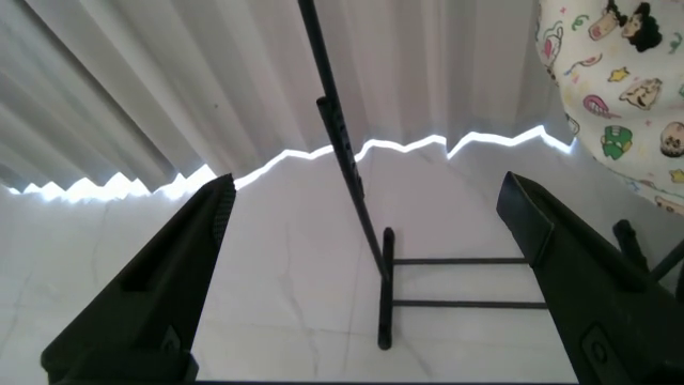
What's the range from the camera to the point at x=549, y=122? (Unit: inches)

approx. 48.7 inches

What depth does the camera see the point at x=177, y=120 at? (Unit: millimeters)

approx. 1271 millimeters

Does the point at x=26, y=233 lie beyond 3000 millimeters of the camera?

no

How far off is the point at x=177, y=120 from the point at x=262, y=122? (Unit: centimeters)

approx. 30.9 centimeters

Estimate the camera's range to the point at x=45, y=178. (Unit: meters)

approx. 1.635 meters

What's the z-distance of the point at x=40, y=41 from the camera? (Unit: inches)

approx. 40.8 inches

